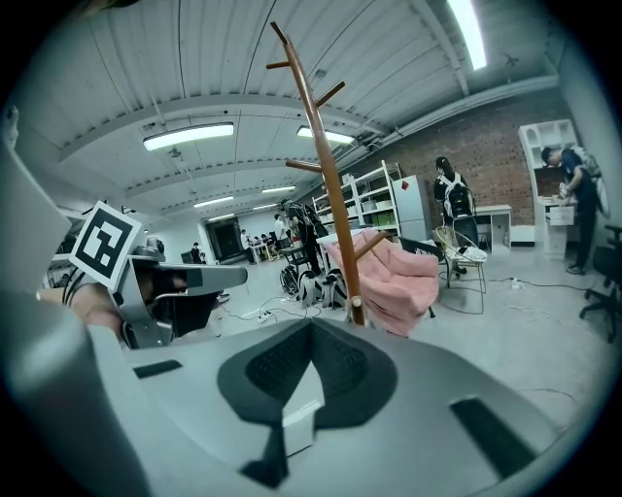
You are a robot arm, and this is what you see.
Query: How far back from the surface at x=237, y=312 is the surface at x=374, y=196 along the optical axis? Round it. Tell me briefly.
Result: 1.4 m more distance.
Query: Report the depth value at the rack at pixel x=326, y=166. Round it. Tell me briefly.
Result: Roughly 0.3 m.
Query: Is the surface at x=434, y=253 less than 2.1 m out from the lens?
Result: Yes.
